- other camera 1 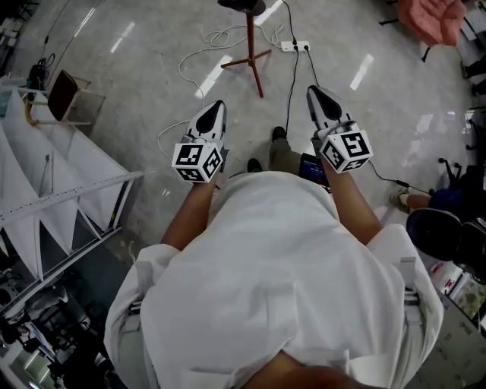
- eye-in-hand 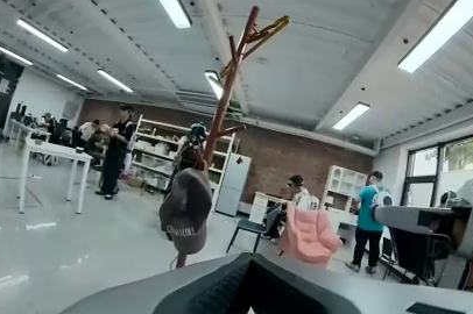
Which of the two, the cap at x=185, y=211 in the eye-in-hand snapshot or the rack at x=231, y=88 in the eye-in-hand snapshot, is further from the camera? rack
